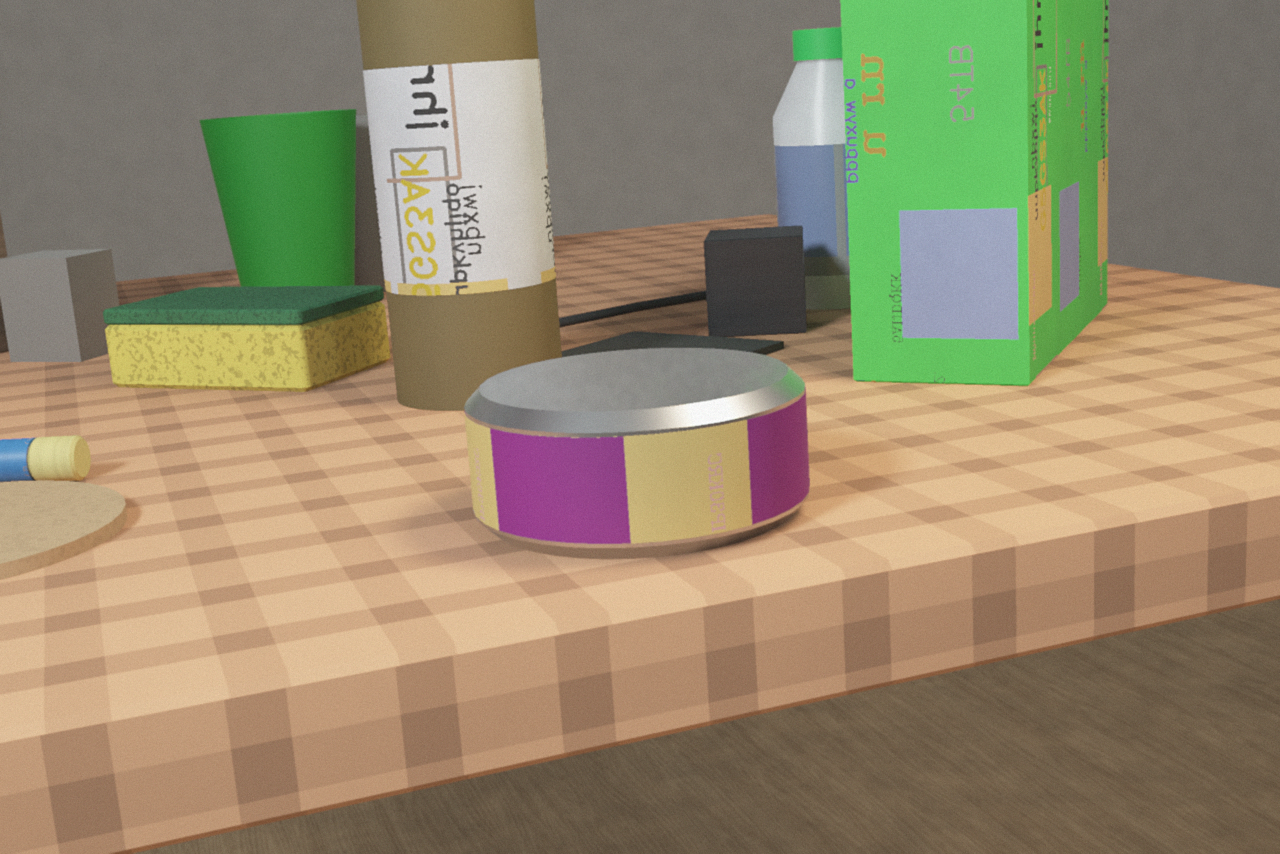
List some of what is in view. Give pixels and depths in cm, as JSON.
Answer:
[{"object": "sponge", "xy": [248, 338], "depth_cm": 57.8}, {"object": "cube", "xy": [755, 281], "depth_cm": 62.6}]

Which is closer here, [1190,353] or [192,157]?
[1190,353]

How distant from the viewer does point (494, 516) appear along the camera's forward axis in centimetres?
36.6

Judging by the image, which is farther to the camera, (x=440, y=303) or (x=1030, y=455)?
(x=440, y=303)

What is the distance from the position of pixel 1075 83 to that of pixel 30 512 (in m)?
0.382

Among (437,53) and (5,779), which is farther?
(437,53)

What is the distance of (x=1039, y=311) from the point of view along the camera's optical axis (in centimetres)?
51.4

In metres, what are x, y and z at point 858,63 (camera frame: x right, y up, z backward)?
(0.071, 0.119, -0.503)

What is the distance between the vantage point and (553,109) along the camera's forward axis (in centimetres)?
403.9

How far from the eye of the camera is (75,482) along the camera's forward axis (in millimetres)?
444

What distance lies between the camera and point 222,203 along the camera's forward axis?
0.766 meters

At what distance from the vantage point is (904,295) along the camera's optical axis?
514 millimetres

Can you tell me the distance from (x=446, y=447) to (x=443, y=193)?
0.297 ft

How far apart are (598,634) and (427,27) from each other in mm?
255

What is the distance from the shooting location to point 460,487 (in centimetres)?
42.6

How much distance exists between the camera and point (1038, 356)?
1.690 ft

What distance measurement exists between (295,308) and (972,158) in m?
0.251

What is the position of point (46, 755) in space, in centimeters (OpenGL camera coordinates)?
(-10.9, -6.0, -28.3)
